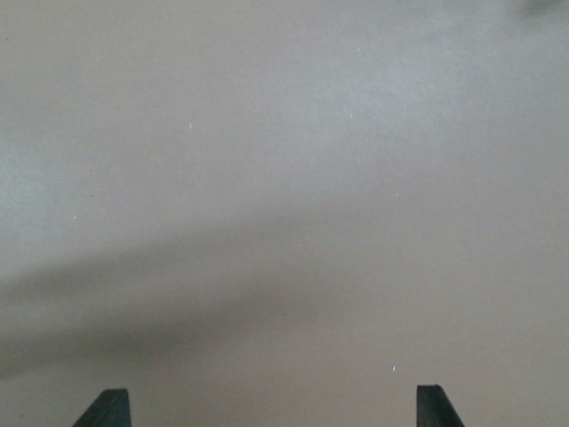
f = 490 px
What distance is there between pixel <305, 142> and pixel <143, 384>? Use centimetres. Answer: 38.1 centimetres
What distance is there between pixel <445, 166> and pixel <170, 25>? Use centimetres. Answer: 37.0 centimetres
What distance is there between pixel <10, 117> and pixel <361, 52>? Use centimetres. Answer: 43.5 centimetres
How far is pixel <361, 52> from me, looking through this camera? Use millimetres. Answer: 572 millimetres
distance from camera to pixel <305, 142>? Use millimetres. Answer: 591 millimetres
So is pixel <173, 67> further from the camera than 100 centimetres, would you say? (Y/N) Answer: N
